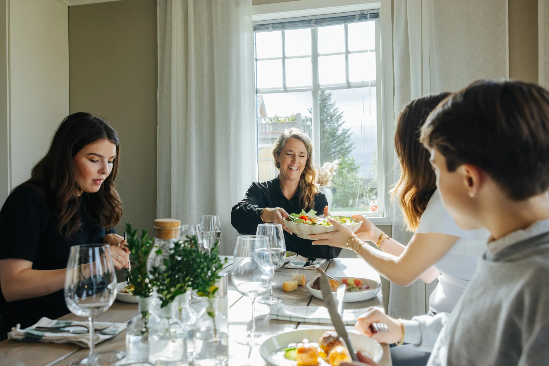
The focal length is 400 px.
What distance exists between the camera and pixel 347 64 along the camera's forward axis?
3.36 metres

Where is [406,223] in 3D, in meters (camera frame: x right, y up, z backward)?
(0.61, -0.19, -1.84)

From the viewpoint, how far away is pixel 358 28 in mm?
3318

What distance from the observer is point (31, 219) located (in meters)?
1.47

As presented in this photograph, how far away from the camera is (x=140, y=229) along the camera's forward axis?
3.58 meters

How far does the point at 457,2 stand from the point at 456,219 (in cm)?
272

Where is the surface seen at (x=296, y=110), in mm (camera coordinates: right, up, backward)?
(191, 636, -3484)

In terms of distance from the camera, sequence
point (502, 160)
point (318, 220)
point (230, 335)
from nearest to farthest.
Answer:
1. point (502, 160)
2. point (230, 335)
3. point (318, 220)

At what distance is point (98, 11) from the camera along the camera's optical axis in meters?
3.62

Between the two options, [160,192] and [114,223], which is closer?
[114,223]

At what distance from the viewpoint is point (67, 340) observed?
934 mm

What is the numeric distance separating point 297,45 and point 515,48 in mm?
1656

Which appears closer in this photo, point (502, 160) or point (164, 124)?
point (502, 160)

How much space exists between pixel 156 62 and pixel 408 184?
279 cm

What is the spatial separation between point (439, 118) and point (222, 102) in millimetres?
2750

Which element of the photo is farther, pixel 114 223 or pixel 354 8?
pixel 354 8

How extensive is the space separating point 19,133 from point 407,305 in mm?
3219

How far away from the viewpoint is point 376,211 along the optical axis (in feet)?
10.7

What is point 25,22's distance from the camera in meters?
3.15

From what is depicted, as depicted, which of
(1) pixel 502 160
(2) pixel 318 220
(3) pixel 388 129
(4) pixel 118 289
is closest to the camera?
(1) pixel 502 160

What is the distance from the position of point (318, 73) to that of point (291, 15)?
0.53 metres

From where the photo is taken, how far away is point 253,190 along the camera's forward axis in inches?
108

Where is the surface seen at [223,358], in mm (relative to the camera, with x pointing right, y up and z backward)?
(-102, -353, -807)
